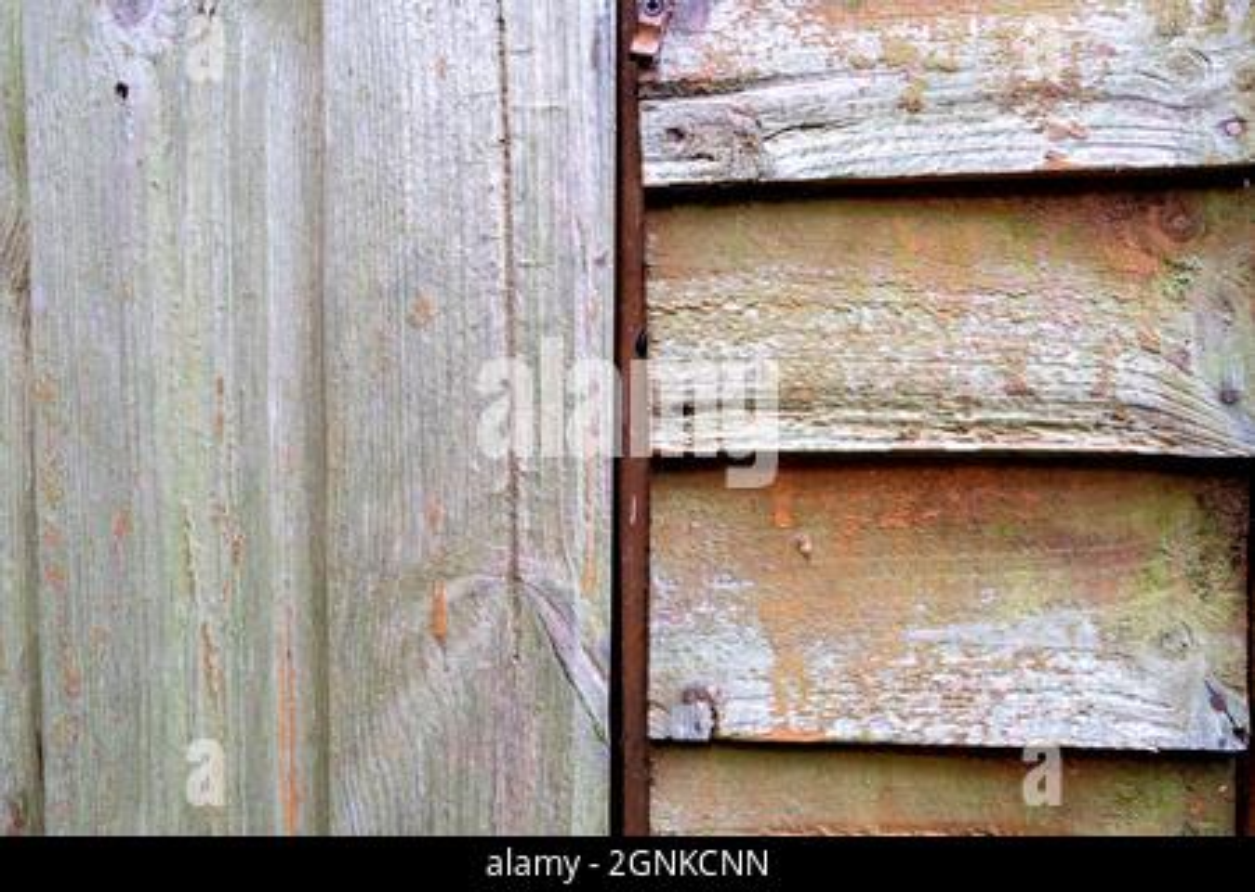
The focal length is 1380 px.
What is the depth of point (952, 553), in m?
0.561
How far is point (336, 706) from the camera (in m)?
0.573
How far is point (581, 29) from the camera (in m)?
0.553
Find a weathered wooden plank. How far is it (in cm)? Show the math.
Position in the image: (932, 793)
Opposite edges: (653, 793), (1234, 798)
Span in the image = √((1234 − 653)² + (798 − 793)²) = 581 px
True span ≈ 24.0 cm
Depth = focal length × true span ÷ span in the image = 1380 × 24.0 ÷ 581 = 57.0 cm
